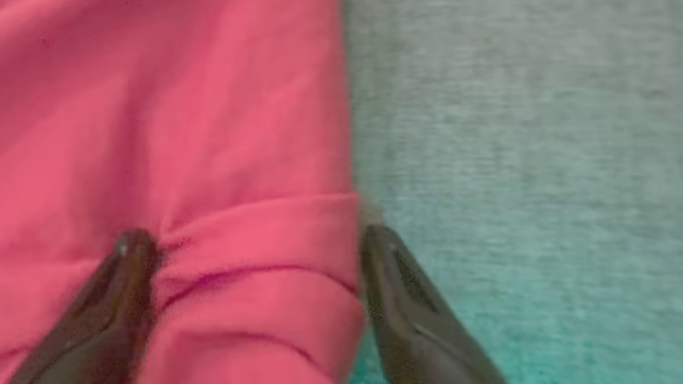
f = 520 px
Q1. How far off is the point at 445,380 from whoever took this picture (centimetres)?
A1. Somewhere near 7.5 centimetres.

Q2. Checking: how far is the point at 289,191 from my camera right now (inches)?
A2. Estimated at 3.5 inches.

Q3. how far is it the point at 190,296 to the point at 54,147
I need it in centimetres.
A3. It's about 4.0 centimetres.

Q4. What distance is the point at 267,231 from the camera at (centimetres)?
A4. Close to 8.6 centimetres.

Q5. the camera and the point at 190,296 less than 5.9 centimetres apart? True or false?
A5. false

